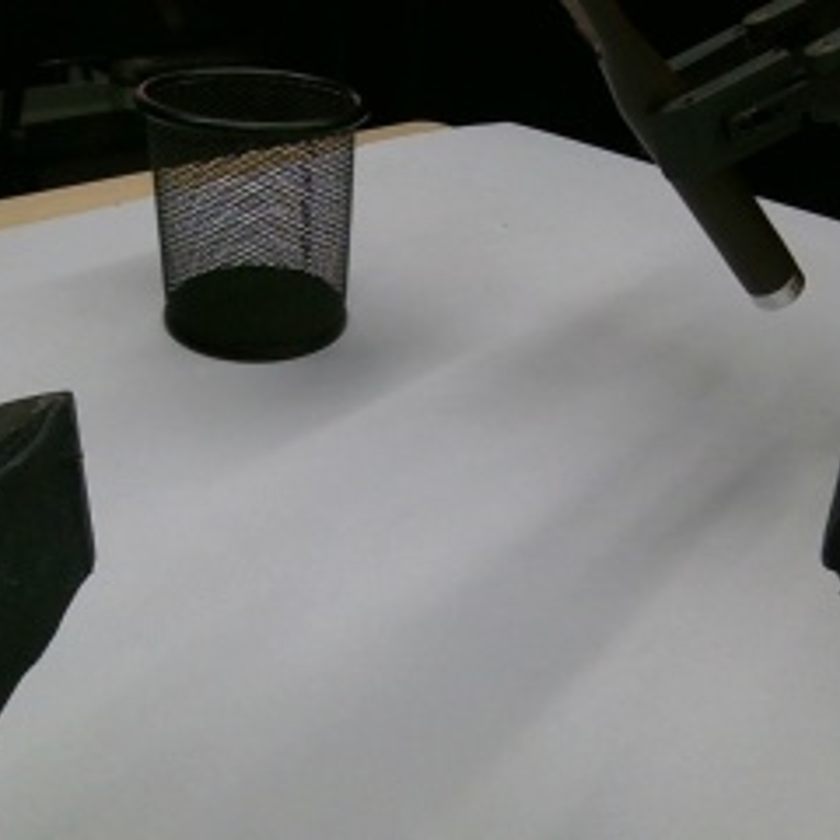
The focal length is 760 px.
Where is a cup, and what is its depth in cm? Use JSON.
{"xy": [253, 127], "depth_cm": 26.5}
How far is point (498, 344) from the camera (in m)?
0.356
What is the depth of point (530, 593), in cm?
23.2
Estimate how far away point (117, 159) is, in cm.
115.6
